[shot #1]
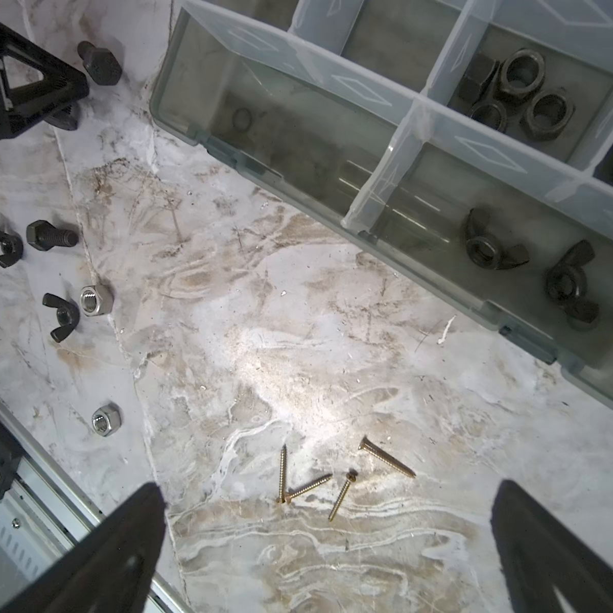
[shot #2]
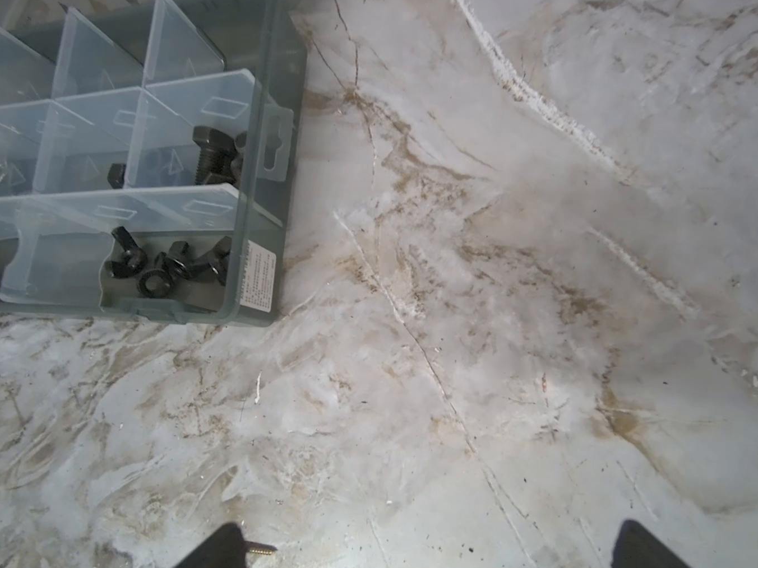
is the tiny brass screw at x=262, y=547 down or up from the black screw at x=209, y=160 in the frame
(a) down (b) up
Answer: a
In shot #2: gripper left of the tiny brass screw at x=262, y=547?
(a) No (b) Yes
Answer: a
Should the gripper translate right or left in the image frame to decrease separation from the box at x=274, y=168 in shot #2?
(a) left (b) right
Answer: a
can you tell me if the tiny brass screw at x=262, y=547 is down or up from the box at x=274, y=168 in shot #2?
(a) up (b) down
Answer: b
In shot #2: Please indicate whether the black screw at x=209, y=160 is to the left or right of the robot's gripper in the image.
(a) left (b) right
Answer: a
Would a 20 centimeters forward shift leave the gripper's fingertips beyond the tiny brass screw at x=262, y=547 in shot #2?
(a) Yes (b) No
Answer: a
